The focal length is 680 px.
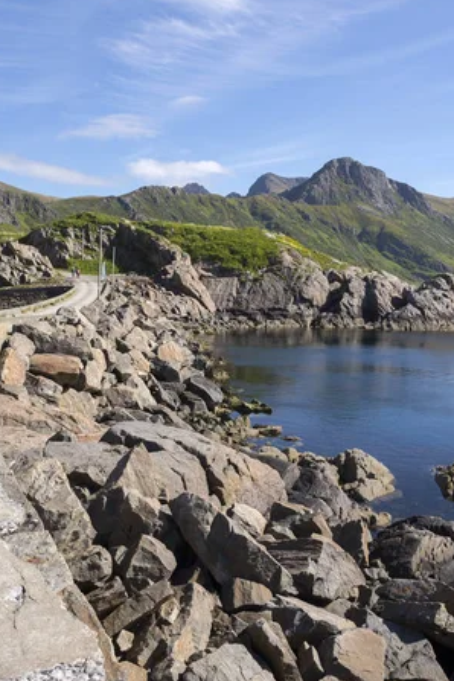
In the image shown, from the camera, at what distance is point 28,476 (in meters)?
11.2

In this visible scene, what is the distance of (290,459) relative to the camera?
35.6 metres

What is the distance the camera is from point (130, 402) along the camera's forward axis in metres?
33.3

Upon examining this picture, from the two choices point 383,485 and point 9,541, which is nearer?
point 9,541

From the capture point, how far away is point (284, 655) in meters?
11.4

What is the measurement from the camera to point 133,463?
51.0ft

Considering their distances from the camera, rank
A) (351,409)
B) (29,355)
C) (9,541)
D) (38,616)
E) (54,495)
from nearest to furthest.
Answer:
(38,616)
(9,541)
(54,495)
(29,355)
(351,409)

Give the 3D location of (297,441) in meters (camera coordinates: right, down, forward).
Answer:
(4.34, 6.16, 42.10)

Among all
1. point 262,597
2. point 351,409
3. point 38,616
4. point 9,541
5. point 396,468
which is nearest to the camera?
point 38,616

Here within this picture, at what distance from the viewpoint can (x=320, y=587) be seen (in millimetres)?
14993

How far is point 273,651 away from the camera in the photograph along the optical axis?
37.5ft

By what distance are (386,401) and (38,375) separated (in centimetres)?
3566

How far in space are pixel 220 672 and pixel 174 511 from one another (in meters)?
4.60

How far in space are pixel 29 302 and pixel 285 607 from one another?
57.8 meters

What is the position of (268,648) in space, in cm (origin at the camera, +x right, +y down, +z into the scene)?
(68, 504, 1144)

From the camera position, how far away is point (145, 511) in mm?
13445

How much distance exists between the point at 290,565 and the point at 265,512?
628 centimetres

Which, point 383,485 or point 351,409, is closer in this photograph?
point 383,485

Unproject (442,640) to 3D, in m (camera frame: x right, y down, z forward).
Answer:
(4.76, 6.63, 15.51)

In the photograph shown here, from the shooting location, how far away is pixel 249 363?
74741 millimetres

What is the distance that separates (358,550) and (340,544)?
65 centimetres

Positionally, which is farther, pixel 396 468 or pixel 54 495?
pixel 396 468

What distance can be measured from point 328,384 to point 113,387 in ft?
109
